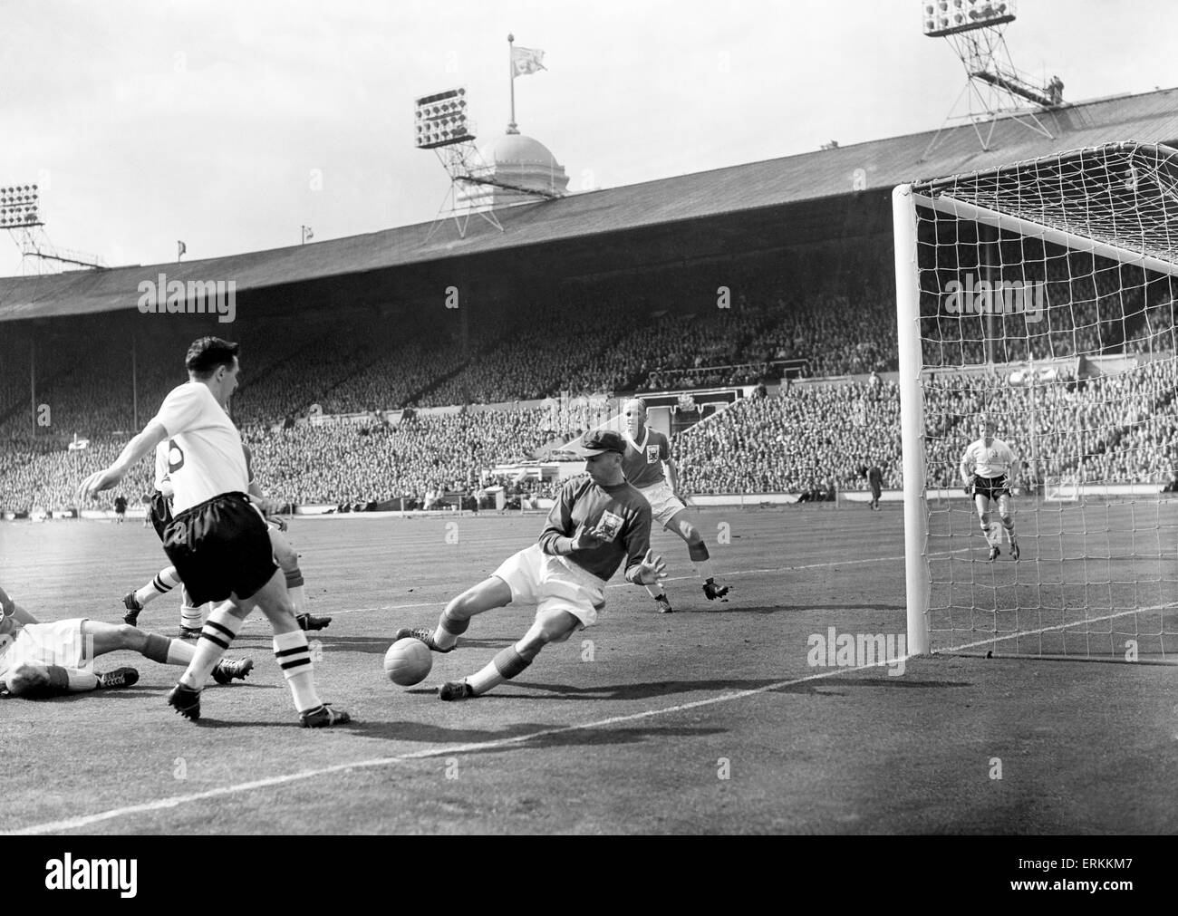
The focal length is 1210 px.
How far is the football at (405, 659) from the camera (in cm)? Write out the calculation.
Edge pixels: (383, 662), (433, 662)
Physical size: about 26.1 cm
Size in pixels = 433 - 383 = 50 px
Distance from the camera = focal length * physical size / size in pixels = 1210 * 26.1 / 50 = 631.6 cm
